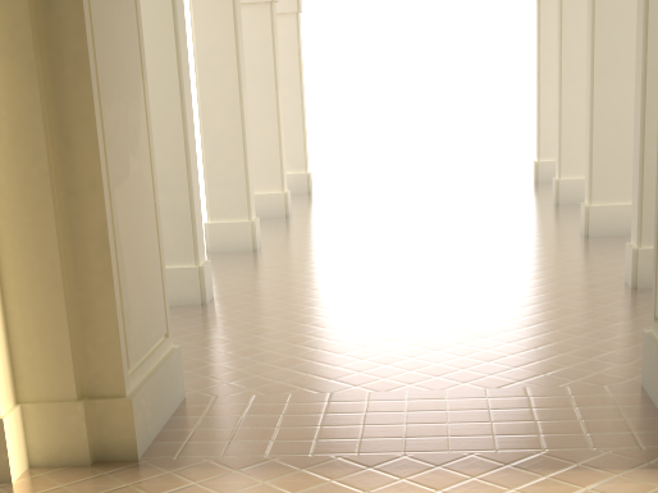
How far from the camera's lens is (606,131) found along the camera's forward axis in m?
15.6

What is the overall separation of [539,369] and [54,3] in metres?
4.60

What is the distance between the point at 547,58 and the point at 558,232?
7.55 meters

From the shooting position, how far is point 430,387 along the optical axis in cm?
864

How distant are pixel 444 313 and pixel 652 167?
2667mm

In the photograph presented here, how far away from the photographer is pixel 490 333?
10.3 m

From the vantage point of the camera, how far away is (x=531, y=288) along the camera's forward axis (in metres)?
12.3

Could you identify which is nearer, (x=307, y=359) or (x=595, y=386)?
(x=595, y=386)

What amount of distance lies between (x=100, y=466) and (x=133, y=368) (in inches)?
29.5

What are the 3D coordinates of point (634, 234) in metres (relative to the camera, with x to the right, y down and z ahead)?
(3.26, -0.10, 12.16)

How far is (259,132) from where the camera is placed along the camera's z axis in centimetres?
1987

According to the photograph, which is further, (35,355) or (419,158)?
(419,158)

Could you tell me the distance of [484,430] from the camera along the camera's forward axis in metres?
7.50

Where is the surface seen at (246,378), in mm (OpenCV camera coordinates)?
(-682, 1088, 9208)

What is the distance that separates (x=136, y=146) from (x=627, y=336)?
4.70m

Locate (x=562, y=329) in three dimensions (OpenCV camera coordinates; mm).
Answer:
(2146, 769, 10329)

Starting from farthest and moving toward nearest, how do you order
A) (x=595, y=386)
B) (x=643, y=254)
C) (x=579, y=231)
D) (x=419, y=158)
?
(x=419, y=158)
(x=579, y=231)
(x=643, y=254)
(x=595, y=386)

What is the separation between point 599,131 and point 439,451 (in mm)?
9417

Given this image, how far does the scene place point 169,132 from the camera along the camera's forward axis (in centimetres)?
1224

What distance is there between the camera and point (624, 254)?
14.2 metres

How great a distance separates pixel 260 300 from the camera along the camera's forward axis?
493 inches

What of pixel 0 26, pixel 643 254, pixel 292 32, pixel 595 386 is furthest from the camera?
pixel 292 32

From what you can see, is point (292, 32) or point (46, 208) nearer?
point (46, 208)
